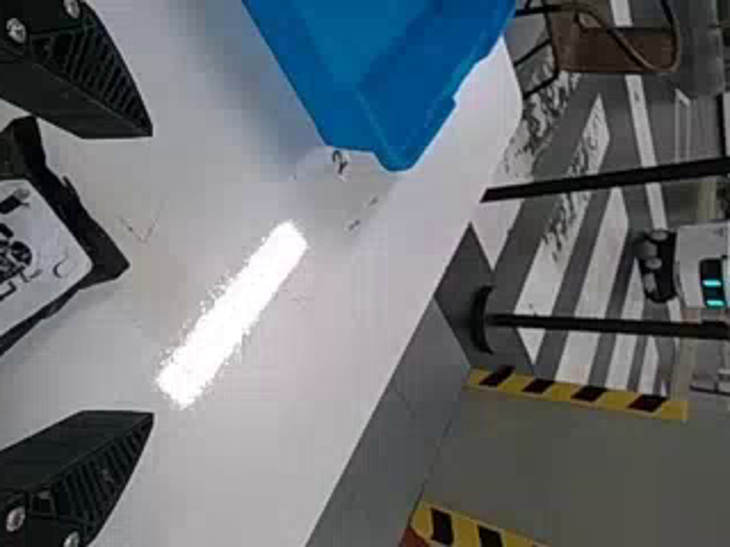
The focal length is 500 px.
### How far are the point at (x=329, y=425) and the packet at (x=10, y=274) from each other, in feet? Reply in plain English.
The actual distance between the point at (x=329, y=425) and the packet at (x=10, y=274) is close to 0.9 feet.

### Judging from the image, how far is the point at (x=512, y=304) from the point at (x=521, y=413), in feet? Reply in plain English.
From the point at (x=512, y=304) to the point at (x=521, y=413) it is 2.4 feet.

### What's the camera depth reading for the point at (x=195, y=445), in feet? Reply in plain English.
The point at (x=195, y=445) sits 1.0 feet from the camera.

